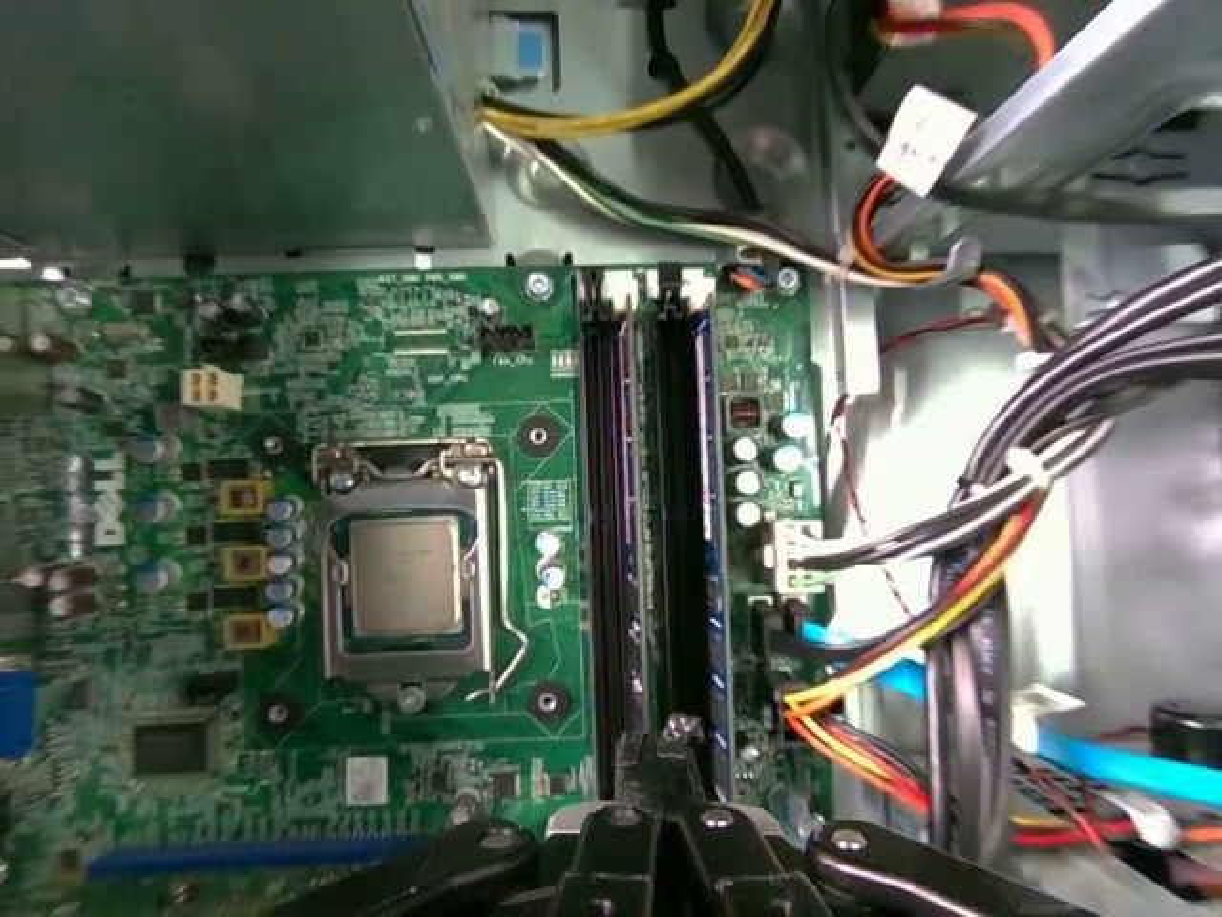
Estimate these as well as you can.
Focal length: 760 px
Operator: Tell me how wide the CPU socket is.
A. 11 centimetres
B. 23 centimetres
C. 2 centimetres
D. 5 centimetres
Robot: D
Operator: The green motherboard @ [132, 767] to the CPU socket @ [407, 575], how far?
A. 5 centimetres
B. 9 centimetres
Robot: B
Operator: What depth does the camera see the green motherboard at?
A. 21 centimetres
B. 32 centimetres
Robot: A
